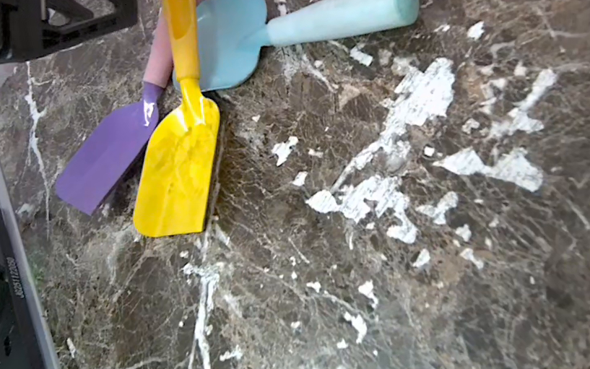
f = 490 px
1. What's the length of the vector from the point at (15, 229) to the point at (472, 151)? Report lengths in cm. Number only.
40.0
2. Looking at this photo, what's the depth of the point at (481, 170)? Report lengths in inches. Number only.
8.6
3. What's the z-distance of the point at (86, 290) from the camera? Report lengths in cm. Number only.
36.3
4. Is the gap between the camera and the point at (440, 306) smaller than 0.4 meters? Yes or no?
yes
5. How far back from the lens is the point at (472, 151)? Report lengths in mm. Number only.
223
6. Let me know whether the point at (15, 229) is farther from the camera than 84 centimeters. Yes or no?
no
